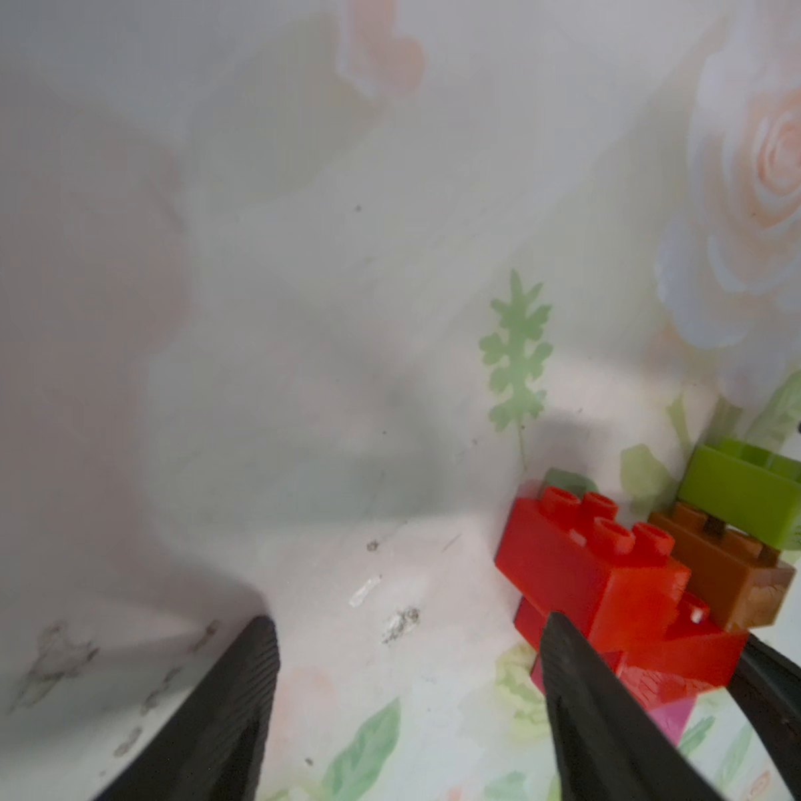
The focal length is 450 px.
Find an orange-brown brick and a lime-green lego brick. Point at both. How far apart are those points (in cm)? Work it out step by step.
Orange-brown brick: at (740, 579), depth ≈ 12.9 cm
Lime-green lego brick: at (753, 488), depth ≈ 14.0 cm
Offset in the image plane ≈ 2.5 cm
Depth offset = 14.0 - 12.9 = 1.1 cm
Straight-line distance = √(offset in the image plane² + depth offset²) = √(2.5² + 1.1²) = 2.7 cm
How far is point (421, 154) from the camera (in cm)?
8.6
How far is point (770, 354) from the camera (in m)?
0.164
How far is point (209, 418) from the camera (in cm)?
8.1
